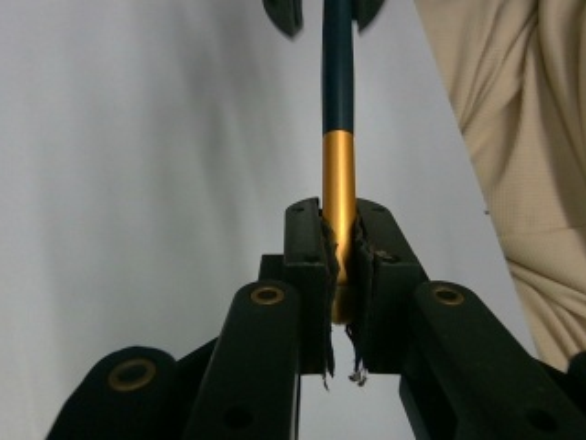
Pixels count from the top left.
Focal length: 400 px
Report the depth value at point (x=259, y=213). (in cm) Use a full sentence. The distance from the camera to point (x=259, y=213) is 23.5 cm.
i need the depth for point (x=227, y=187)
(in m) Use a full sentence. Looking through the camera, point (x=227, y=187) is about 0.237 m away.
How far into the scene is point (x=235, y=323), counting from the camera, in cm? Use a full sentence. The z-distance from the camera to point (x=235, y=323) is 6.5 cm.
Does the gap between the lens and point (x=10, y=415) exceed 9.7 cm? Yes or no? yes
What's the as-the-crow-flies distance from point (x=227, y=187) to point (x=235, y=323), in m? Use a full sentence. Measured point to point, point (x=227, y=187) and point (x=235, y=323) are 0.179 m apart.
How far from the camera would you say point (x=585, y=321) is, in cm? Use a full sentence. Measured from the camera, point (x=585, y=321) is 26.4 cm away.
